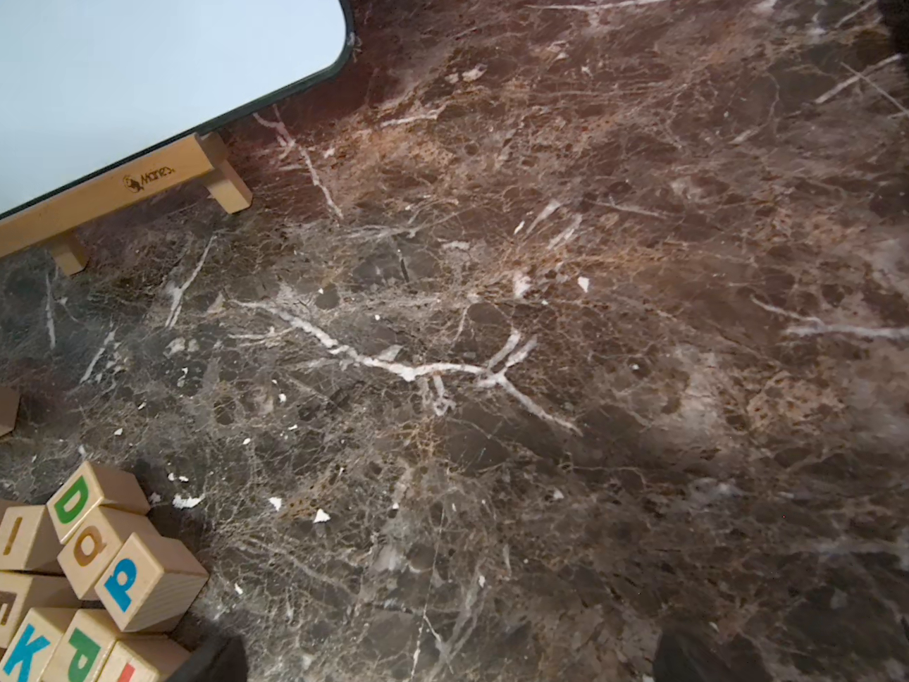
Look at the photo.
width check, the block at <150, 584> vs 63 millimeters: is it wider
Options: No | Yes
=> No
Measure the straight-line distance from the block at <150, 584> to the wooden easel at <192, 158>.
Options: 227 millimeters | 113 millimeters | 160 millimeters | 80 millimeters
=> 227 millimeters
